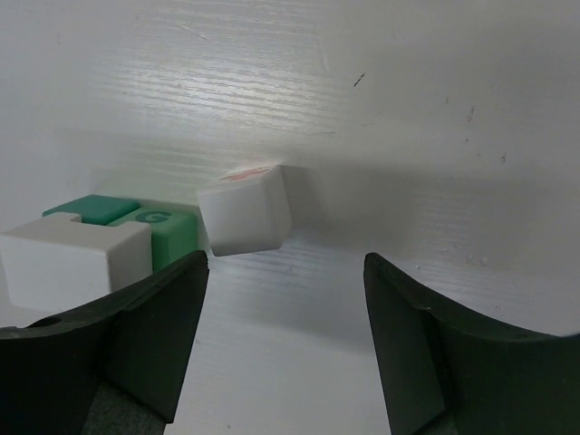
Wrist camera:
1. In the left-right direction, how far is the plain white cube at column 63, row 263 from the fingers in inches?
3.0 to the left
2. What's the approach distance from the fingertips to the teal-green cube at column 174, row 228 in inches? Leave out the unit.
0.6
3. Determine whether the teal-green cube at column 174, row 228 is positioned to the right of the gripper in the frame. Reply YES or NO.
NO
